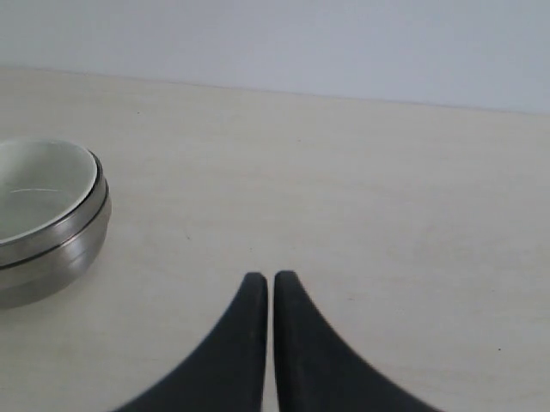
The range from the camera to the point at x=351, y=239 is 39.4 centimetres.
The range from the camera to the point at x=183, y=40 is 63.0 centimetres.
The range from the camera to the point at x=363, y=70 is 62.5 centimetres.
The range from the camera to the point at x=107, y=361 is 28.5 centimetres.
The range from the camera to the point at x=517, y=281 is 36.0 centimetres.
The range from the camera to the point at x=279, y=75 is 64.5 centimetres.
